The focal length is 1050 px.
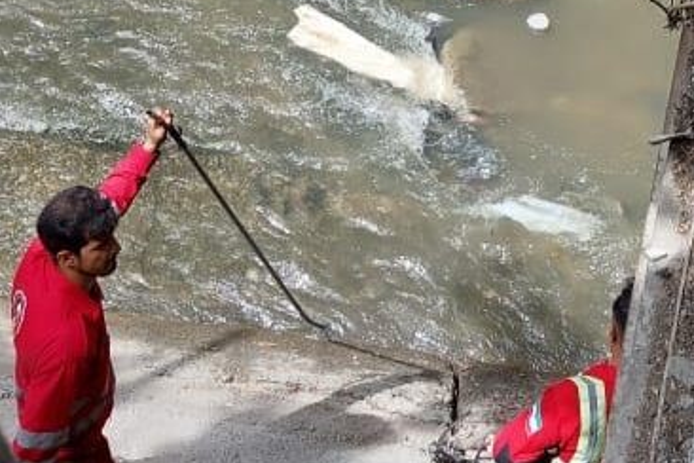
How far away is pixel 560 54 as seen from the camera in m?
7.97

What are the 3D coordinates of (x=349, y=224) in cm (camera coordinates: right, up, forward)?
(2, 4, 669)

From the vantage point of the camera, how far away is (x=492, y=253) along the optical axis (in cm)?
657

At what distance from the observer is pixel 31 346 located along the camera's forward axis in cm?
342

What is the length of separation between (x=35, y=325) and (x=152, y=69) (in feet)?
14.6

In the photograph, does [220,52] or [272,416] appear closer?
[272,416]

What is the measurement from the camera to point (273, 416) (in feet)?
16.7

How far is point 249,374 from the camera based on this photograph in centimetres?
548

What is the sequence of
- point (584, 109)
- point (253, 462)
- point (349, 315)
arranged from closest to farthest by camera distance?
point (253, 462) < point (349, 315) < point (584, 109)

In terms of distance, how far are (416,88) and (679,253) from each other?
382cm

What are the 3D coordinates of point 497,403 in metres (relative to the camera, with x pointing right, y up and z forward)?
(0.76, -0.87, 5.39)

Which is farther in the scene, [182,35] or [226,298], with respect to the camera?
[182,35]

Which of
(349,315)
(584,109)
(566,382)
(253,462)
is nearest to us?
(566,382)

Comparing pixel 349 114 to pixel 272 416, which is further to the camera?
pixel 349 114

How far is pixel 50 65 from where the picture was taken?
299 inches

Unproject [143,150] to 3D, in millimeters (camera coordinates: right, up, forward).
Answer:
(-799, 316, 4080)

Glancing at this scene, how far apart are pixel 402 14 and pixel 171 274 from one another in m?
3.08

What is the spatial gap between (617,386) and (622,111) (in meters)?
4.31

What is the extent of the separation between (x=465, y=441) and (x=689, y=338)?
5.12 ft

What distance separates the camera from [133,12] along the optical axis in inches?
317

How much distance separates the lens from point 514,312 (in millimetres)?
6264

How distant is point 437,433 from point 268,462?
2.86ft

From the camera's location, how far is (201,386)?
5266mm
